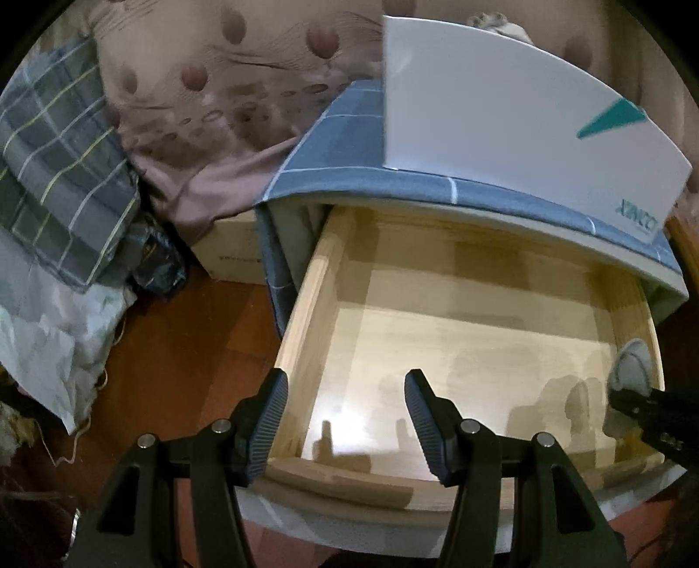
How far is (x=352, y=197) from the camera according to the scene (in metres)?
0.158

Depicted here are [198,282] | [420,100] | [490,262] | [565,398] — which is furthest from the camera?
[198,282]

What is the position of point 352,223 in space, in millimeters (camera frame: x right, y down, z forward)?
(7, -85, 284)

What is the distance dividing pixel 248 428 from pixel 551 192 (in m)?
0.225

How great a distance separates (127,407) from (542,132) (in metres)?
0.904

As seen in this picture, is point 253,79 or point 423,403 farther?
point 253,79

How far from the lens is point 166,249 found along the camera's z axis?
59.7 centimetres

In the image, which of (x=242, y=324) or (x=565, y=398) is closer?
(x=565, y=398)

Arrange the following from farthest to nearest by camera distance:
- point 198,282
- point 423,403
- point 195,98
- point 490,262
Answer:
1. point 198,282
2. point 195,98
3. point 490,262
4. point 423,403

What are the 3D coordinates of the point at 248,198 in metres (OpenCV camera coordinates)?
(-0.194, -0.205, 0.483)

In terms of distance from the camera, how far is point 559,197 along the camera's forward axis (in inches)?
5.52

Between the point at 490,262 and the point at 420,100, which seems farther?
the point at 490,262

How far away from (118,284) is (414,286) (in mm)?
739

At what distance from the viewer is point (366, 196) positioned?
0.157 meters

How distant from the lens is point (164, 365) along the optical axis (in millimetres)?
572

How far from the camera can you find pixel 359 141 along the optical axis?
0.196 meters

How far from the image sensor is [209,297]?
2.222ft

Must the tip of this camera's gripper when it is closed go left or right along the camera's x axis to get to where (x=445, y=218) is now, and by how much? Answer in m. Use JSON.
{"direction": "right", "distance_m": 0.064}

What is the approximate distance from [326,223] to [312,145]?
0.073 meters

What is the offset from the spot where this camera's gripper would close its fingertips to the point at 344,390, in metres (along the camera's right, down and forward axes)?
(-0.001, 0.044, 0.098)

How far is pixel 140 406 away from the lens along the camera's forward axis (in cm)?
50.8

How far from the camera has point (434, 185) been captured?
5.96 inches

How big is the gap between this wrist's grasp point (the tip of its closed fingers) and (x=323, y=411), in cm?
11.0

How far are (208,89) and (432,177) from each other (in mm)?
513

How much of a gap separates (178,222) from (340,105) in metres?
0.454

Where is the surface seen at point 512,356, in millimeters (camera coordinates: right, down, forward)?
(169, 57, 230)

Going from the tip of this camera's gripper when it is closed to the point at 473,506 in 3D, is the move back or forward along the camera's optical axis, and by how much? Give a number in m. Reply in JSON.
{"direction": "back", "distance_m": 0.090}
